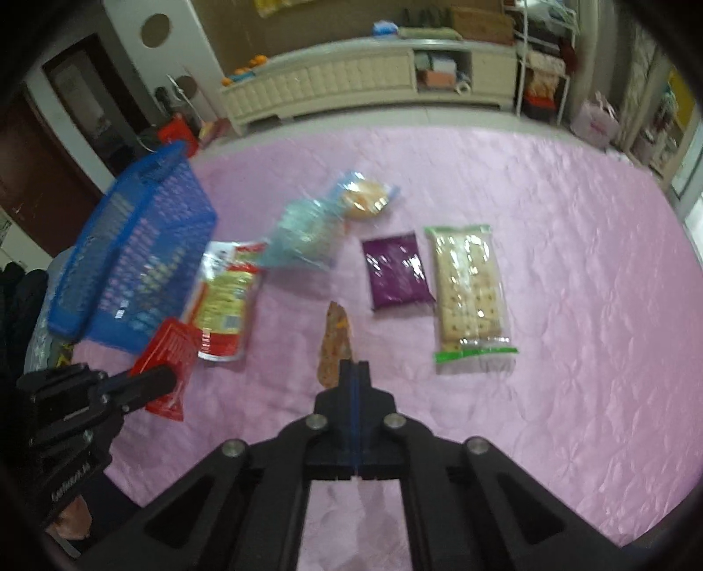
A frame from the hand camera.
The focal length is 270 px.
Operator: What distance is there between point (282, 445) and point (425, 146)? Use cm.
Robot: Just about 38.9 centimeters.
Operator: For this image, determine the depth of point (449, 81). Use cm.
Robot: Around 102.1 centimeters.
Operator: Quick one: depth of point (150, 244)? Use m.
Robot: Close to 0.211 meters.
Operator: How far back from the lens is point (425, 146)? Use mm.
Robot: Around 330 millimeters.
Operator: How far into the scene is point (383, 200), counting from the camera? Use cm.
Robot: That's 27.1 centimeters.
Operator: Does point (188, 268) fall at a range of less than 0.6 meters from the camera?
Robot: yes
